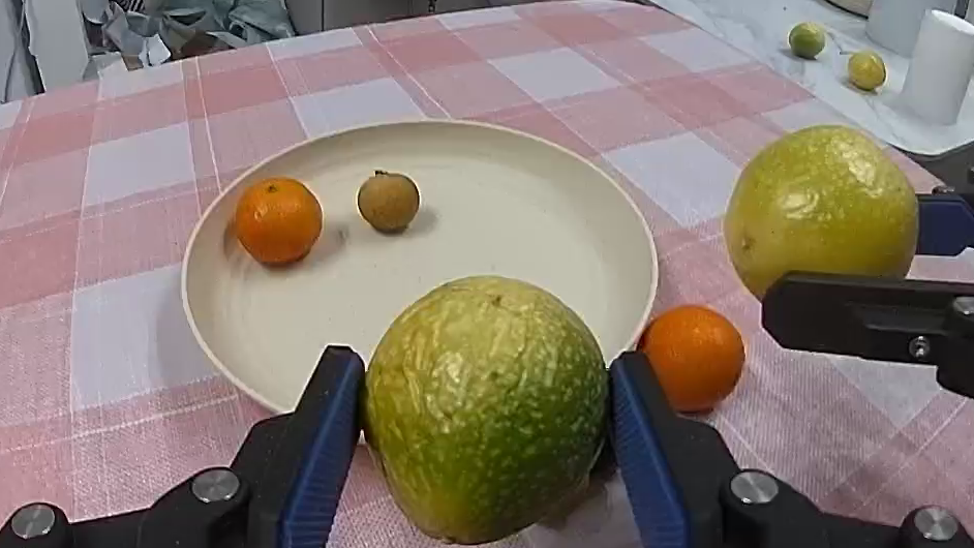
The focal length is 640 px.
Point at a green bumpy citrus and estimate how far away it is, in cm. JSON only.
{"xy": [486, 404], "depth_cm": 10.2}
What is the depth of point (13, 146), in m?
0.360
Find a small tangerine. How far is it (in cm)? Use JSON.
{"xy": [279, 220], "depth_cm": 26.1}
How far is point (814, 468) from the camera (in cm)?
19.6
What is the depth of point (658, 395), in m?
0.103
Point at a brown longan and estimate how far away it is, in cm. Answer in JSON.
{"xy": [388, 203], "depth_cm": 28.7}
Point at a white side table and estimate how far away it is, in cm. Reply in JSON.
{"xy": [832, 48], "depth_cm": 79.9}
